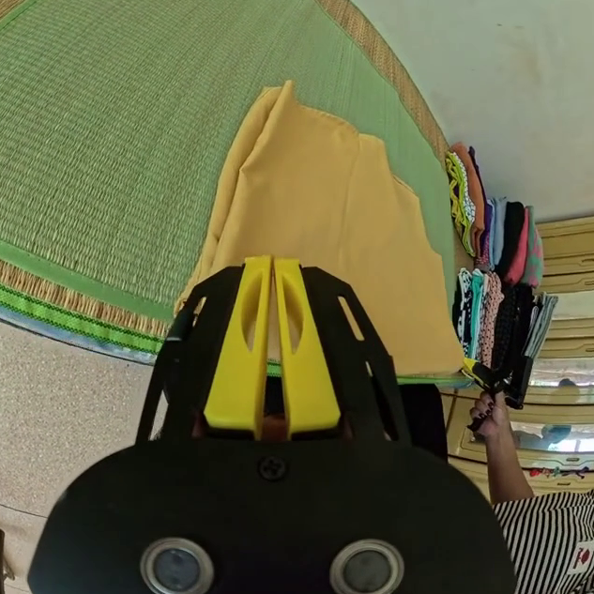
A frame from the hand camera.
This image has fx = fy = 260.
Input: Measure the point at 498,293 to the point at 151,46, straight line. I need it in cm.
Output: about 125.7 cm
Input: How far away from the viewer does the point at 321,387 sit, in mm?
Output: about 73 mm
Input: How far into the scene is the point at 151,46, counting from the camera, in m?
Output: about 0.194 m
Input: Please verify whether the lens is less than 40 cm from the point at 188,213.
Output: yes
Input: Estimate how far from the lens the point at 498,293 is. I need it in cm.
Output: about 90.1 cm
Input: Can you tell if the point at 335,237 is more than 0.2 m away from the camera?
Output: yes
